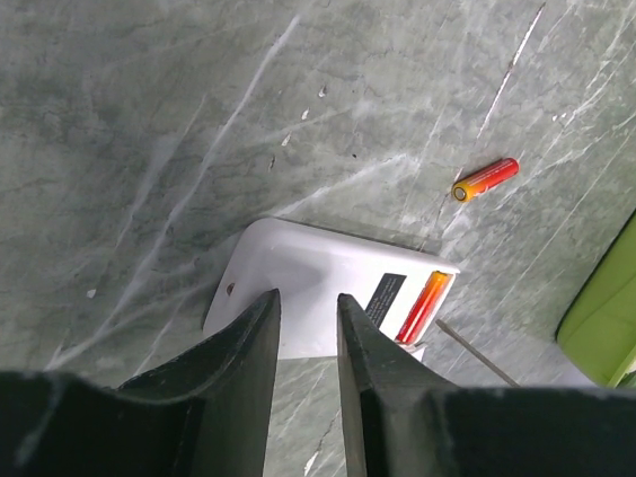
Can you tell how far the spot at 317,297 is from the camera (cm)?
16.9 centimeters.

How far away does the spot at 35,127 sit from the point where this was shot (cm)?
10.1 centimeters.

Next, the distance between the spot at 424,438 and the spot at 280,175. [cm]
12.3 centimeters.

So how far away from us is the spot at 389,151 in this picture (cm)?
17.9 centimeters.

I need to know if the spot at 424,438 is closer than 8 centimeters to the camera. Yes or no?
Yes.

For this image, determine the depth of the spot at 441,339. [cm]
30.7 centimeters.

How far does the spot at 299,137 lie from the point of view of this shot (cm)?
14.8 centimeters.

